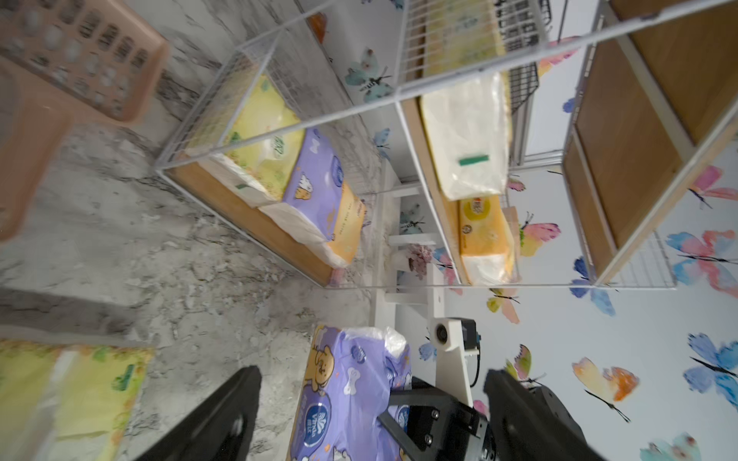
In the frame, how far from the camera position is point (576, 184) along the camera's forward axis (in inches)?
14.38

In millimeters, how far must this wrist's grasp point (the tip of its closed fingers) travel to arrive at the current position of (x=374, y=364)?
123

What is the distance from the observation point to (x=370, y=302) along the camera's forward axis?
0.662 m

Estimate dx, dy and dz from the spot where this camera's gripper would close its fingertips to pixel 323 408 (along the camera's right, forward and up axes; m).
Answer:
(-0.035, 0.090, -0.066)

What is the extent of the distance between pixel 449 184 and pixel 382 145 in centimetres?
63.3

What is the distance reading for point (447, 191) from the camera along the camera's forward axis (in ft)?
0.695

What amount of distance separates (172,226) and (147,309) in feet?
0.244

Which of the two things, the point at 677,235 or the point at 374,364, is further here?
the point at 677,235

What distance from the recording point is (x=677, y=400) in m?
0.526

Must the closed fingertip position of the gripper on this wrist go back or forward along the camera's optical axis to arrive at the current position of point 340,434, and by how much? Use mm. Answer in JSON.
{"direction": "forward", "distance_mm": 100}

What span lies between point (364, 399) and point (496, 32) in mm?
251

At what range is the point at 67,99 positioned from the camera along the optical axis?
0.584 feet

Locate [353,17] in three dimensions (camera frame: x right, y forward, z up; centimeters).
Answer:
(-3.7, 50.7, 39.9)

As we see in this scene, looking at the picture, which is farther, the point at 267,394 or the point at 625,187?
the point at 267,394

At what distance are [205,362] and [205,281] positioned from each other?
3.15 inches

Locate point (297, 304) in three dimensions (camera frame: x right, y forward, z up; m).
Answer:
(-0.120, 0.413, -0.104)

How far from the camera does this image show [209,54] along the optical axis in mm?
301

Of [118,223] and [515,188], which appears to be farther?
[515,188]

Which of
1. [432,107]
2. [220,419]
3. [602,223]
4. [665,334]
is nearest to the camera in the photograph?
[220,419]

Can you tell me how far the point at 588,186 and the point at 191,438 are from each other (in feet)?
1.388

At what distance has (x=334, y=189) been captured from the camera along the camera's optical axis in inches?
15.53

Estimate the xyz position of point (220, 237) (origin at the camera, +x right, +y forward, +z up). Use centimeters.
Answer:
(-17.6, 29.9, -0.3)

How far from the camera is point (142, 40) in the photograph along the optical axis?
0.747 ft

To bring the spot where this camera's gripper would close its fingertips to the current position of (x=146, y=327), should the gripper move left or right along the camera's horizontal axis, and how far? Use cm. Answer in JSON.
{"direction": "left", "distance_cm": 20.1}

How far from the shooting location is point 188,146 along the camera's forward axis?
244 mm

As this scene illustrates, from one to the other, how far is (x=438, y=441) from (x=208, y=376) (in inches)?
9.51

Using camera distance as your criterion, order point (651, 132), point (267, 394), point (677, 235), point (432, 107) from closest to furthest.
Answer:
point (432, 107) → point (651, 132) → point (267, 394) → point (677, 235)
